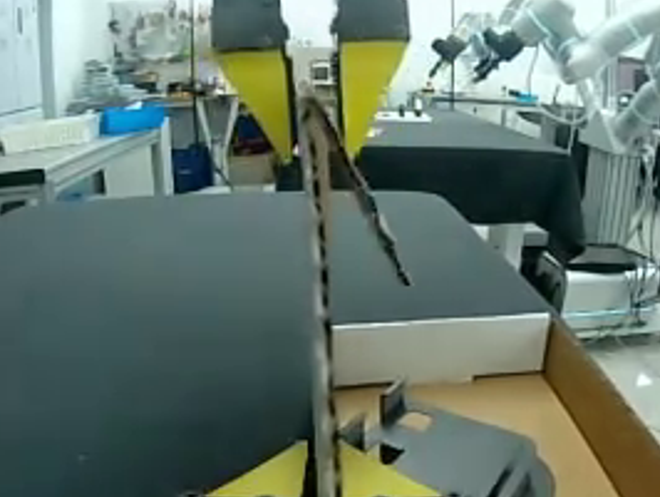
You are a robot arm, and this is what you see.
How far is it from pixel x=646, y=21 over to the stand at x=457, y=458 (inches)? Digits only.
55.3
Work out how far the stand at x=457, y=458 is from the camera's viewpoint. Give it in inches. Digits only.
9.1
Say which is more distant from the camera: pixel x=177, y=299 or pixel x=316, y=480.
pixel x=177, y=299
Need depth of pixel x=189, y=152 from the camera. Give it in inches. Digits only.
164.0
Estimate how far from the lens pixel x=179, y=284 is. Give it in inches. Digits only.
18.2
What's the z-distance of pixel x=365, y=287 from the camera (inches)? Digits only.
17.9
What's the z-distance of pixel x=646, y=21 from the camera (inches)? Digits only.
44.6
